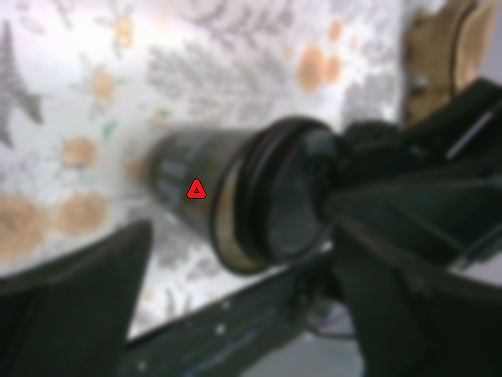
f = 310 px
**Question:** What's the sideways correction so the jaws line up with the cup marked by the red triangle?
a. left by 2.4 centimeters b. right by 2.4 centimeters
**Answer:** a. left by 2.4 centimeters

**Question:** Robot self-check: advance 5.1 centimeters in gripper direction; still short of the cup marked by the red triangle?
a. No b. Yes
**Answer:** a. No

